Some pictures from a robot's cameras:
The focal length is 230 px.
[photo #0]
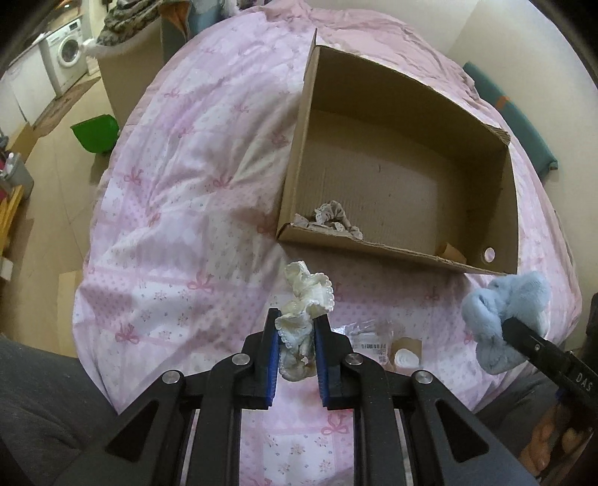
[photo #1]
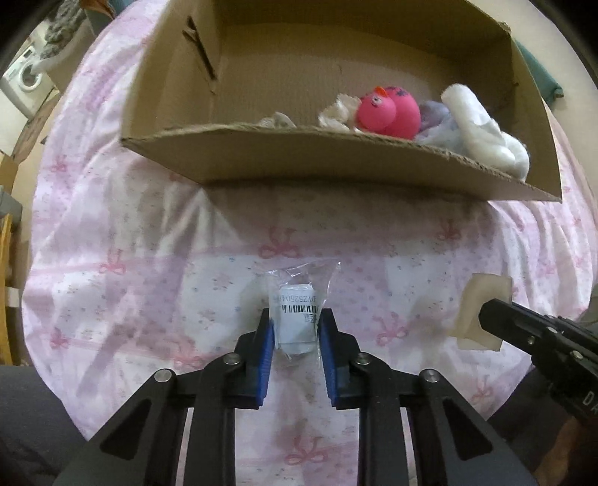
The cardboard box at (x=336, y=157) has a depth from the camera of 0.09 m.
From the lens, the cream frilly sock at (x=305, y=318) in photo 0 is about 0.10 m away.
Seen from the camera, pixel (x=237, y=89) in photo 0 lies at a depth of 0.29 m.
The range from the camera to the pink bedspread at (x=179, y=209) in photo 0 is 0.21 m.
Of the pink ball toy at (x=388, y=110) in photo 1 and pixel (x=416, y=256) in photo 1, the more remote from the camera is pixel (x=416, y=256) in photo 1.
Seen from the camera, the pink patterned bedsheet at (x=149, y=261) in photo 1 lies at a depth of 0.13 m.
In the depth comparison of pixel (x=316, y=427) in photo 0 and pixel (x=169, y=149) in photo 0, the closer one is pixel (x=316, y=427) in photo 0.
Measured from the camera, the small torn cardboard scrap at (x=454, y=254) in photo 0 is 0.26 m away.
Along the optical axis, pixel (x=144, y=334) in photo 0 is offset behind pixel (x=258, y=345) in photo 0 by 0.08 m.
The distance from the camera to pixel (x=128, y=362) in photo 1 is 0.11 m.
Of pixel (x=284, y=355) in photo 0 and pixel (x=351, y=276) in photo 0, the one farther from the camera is pixel (x=351, y=276) in photo 0.
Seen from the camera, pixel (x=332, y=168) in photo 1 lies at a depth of 0.11 m.
